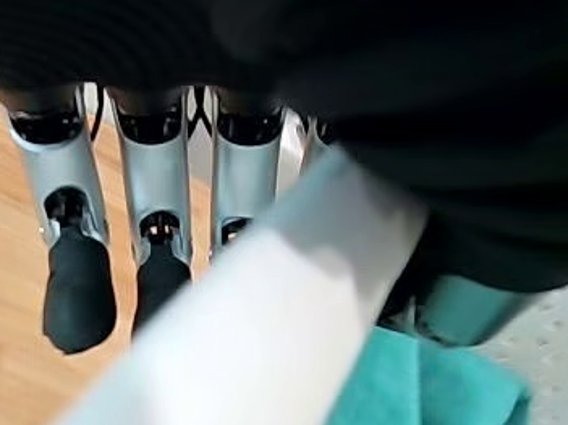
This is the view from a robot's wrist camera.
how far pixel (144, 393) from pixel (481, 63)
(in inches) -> 2.1 in.
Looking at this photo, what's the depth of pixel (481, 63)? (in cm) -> 6.0 cm.
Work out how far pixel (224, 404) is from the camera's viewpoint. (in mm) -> 60 mm.
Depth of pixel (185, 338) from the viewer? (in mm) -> 63 mm.
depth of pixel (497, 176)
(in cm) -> 6.9 cm.
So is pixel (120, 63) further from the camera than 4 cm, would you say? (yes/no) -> Yes.
